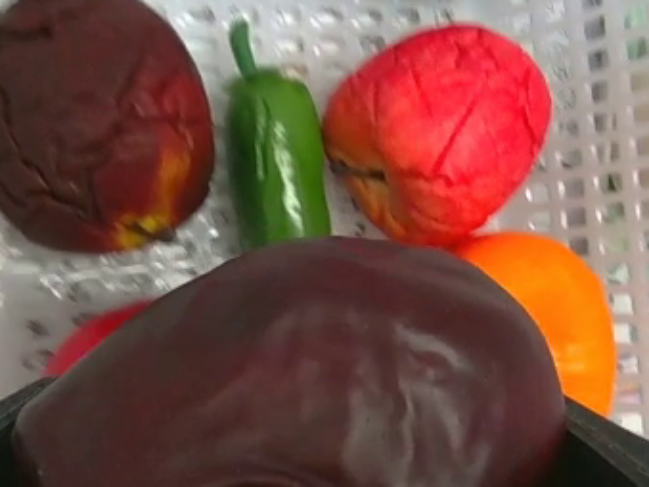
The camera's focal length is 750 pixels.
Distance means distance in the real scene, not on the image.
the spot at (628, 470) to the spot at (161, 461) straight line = 5.9 cm
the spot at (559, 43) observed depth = 27.3 cm
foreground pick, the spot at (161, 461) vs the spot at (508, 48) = the spot at (161, 461)
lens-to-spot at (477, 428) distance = 9.7 cm
